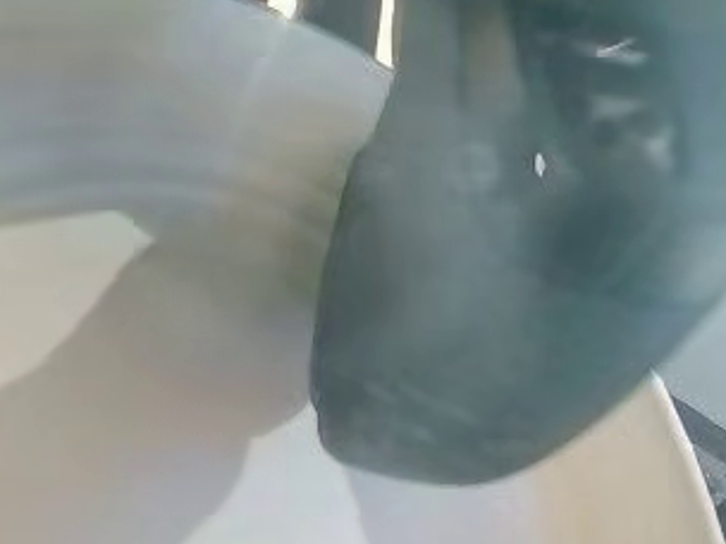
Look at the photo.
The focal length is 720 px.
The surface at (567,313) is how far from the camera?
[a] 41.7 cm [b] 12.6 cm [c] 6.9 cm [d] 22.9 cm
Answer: c
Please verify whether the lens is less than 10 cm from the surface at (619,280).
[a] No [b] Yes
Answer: b
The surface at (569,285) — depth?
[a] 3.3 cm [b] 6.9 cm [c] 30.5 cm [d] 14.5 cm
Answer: b
